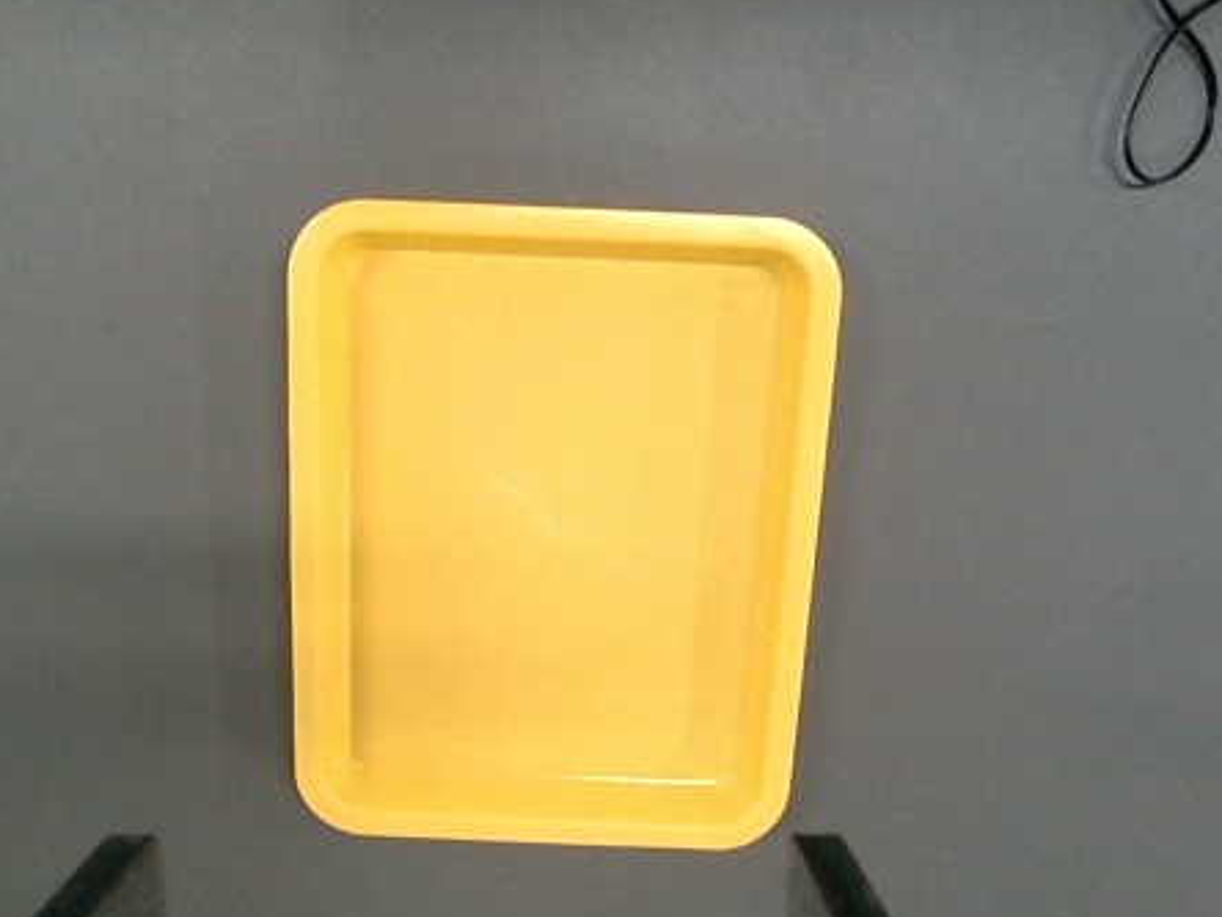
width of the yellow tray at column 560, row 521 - 27 centimetres.
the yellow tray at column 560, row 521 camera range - 56 centimetres.
